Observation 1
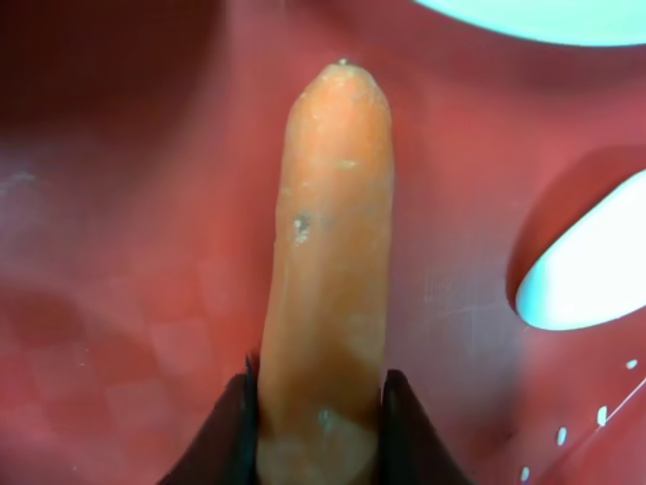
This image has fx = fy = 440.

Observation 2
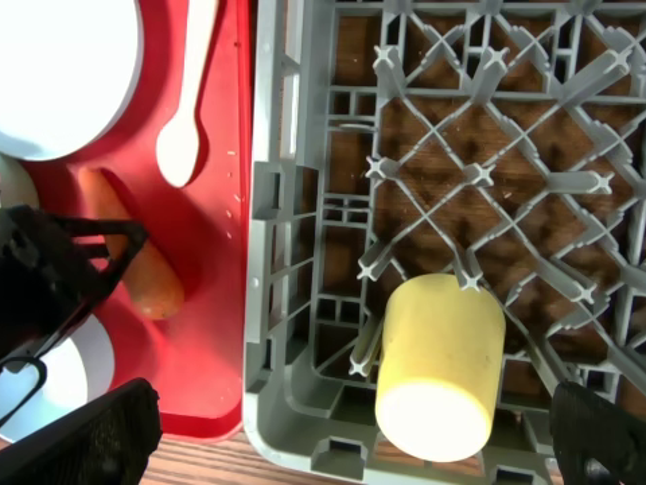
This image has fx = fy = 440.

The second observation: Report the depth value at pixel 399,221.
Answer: 300 mm.
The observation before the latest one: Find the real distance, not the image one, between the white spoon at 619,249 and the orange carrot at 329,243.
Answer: 77 mm.
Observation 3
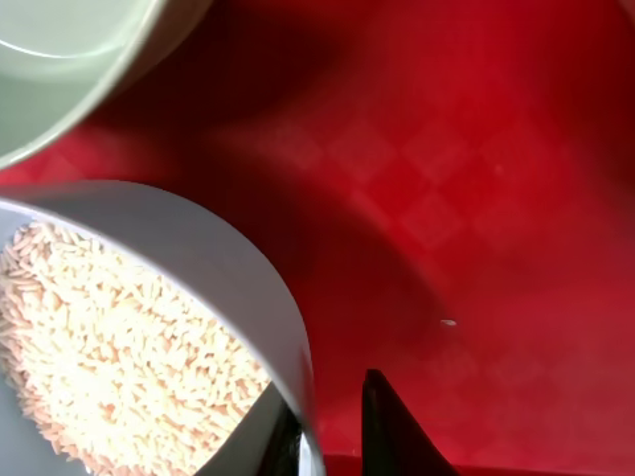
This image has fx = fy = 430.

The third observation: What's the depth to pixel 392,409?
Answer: 72 mm.
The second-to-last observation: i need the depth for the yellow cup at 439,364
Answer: 206 mm.
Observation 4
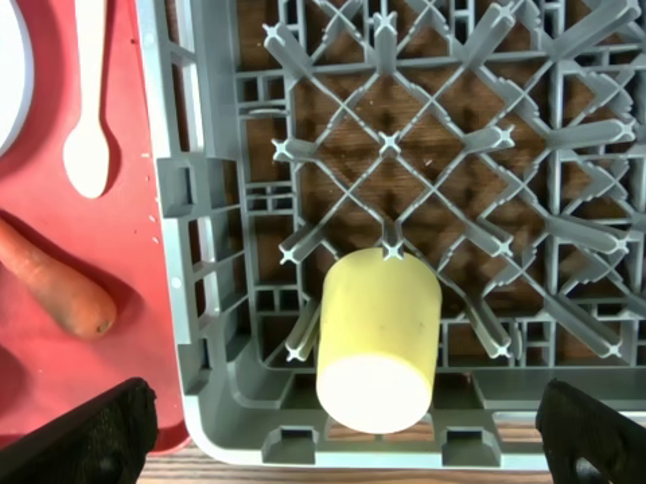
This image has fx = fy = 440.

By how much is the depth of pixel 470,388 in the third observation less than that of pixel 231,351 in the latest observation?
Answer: 157 mm.
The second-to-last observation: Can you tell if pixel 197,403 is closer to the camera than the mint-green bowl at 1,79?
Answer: Nope.
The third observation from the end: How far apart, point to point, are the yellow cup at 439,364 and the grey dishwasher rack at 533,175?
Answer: 148 mm.
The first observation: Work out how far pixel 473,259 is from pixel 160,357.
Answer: 74 mm.
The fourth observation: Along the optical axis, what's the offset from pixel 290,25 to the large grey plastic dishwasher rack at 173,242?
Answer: -56 mm.
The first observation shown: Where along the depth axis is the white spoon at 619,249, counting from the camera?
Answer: 105 mm.
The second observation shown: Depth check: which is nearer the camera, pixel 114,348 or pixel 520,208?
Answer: Pixel 520,208.
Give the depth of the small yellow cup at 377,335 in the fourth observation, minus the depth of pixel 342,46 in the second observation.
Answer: -86 mm.
